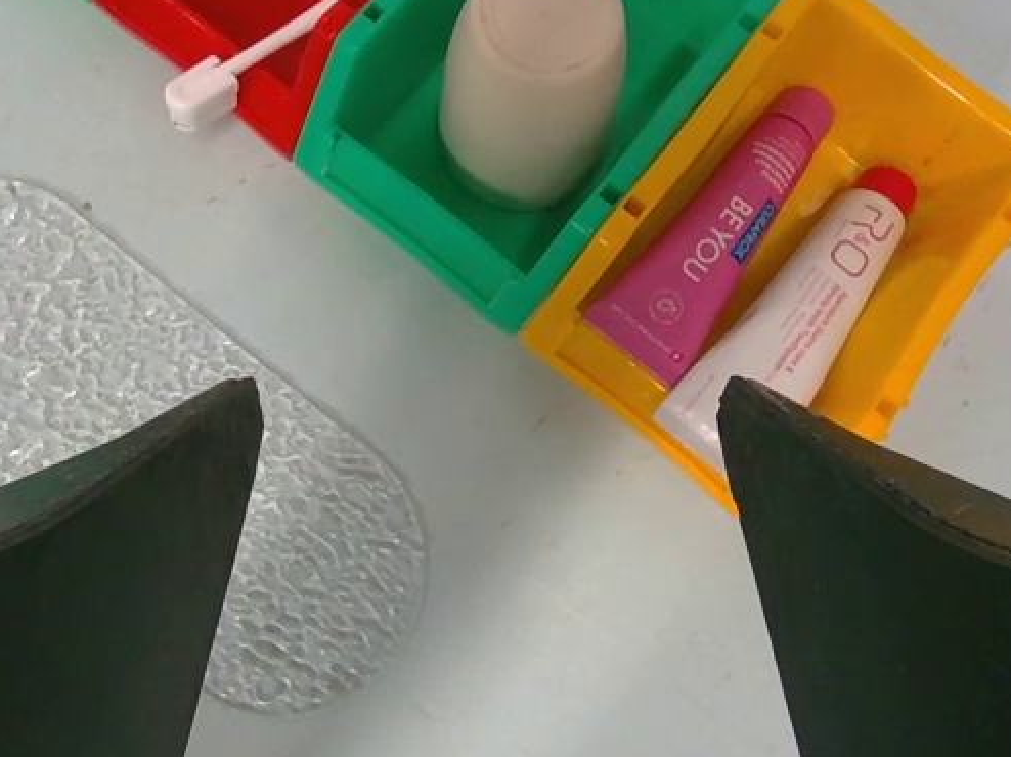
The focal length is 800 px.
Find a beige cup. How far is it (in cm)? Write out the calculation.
Location: (537, 50)
Opposite edges: (447, 56), (618, 94)
Span in the image = sqrt((618 - 447)**2 + (94 - 56)**2) = 175 px
Actual span ~ 6.4 cm
Depth = focal length * actual span / span in the image = 800 * 6.4 / 175 = 29.3 cm
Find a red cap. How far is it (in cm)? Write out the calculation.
Location: (883, 179)
Opposite edges: (867, 172), (916, 200)
Span in the image = sqrt((916 - 867)**2 + (200 - 172)**2) = 56 px
Actual span ~ 2.4 cm
Depth = focal length * actual span / span in the image = 800 * 2.4 / 56 = 34.3 cm
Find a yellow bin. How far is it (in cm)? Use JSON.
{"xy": [979, 162], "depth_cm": 31.5}
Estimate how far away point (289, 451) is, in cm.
34.5
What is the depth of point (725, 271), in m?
0.317
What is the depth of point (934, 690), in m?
0.078
